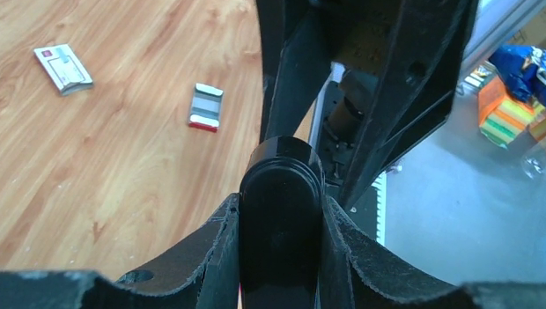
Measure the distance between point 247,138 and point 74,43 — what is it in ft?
0.842

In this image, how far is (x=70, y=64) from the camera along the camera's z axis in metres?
0.470

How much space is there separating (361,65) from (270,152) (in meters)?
0.114

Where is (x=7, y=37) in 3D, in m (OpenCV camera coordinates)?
(-0.325, -0.143, 0.472)

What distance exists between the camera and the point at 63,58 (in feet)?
1.547

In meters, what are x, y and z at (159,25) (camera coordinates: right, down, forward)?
(-0.169, -0.194, 0.576)

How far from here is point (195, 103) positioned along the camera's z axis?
1.696ft

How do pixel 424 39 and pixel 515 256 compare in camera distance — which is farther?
pixel 515 256

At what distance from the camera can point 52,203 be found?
0.388 m

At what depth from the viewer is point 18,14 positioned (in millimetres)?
495

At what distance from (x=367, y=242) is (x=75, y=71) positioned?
1.545 ft

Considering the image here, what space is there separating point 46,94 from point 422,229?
0.523 meters

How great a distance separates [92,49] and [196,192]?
0.242 metres

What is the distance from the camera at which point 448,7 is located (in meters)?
0.127

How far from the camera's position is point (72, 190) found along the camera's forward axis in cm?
40.3

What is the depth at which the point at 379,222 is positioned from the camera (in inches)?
20.49

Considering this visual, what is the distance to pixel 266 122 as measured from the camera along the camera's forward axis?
0.671 ft

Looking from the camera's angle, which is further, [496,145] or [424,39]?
[496,145]

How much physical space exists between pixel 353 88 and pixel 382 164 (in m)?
0.301

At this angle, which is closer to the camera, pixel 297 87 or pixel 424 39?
pixel 424 39

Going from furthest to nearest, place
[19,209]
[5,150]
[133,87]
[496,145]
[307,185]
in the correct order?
[496,145] → [133,87] → [5,150] → [19,209] → [307,185]

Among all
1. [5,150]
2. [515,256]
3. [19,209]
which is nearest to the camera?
[19,209]

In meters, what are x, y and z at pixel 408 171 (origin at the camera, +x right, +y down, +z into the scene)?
(0.215, 0.027, 0.599)
